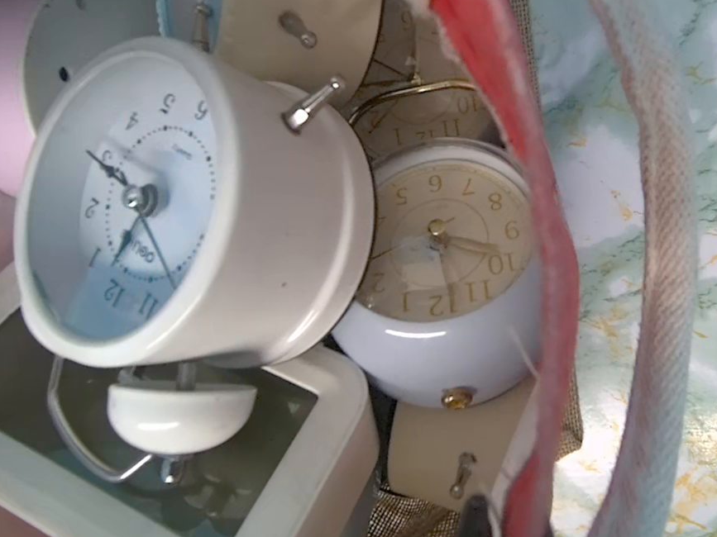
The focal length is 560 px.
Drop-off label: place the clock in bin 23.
Give me the depth of the spot seen at (169, 207). Use cm. 15.5
How far into the scene is the surface at (298, 193), counting from the camera, in cm? 14.3
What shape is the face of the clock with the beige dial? The clock's face is round.
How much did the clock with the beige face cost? Can't tell from the photo.
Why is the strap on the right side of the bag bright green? It isn't green; it's red and whitish.
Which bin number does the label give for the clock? Bin 23.
Need depth of the surface at (331, 431) from the camera. Use cm. 17.7
